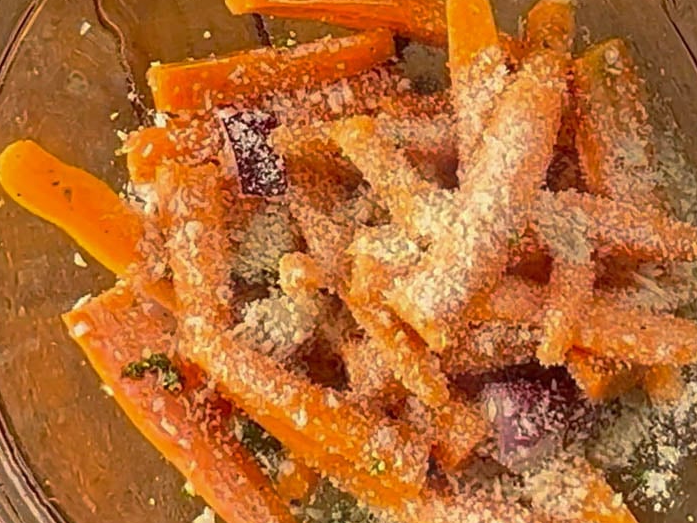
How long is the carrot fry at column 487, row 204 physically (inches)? approximately 3.0 in
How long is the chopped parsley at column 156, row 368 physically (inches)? approximately 0.6 in
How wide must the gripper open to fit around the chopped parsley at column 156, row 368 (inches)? approximately 0.3 in
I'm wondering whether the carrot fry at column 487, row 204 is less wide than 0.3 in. nope
